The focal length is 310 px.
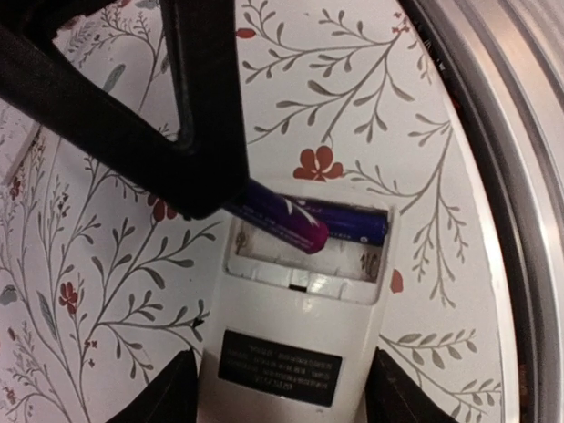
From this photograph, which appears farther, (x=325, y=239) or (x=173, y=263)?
(x=173, y=263)

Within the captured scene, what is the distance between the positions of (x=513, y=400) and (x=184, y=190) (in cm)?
13.8

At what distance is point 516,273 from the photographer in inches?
3.93

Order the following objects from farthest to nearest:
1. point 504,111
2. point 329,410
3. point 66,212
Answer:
point 66,212 > point 504,111 > point 329,410

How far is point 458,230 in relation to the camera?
10.1 centimetres

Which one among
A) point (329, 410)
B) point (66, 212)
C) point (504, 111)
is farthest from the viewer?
point (66, 212)

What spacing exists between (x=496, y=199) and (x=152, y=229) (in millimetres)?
143

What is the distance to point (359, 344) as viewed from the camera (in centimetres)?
8.2

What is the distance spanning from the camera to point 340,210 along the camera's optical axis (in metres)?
0.094

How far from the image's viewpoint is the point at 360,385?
0.265 feet

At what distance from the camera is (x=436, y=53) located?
0.396ft

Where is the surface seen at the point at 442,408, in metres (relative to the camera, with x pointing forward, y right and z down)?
(0.089, 0.059, 0.073)

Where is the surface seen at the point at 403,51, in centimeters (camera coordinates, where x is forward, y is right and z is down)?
(11.7, 5.3, -7.0)

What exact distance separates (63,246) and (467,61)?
8.43 inches

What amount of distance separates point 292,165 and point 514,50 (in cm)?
12.5

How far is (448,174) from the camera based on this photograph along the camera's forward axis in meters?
0.105

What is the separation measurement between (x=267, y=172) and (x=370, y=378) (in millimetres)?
82

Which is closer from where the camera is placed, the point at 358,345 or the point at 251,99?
the point at 358,345

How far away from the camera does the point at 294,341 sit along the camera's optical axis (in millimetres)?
86

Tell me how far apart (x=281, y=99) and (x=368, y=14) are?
64mm

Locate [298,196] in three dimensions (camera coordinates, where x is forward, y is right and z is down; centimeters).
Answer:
(10.1, 0.5, -0.5)

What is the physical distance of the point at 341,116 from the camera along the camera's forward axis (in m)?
0.117

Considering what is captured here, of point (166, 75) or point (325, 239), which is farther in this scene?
point (166, 75)
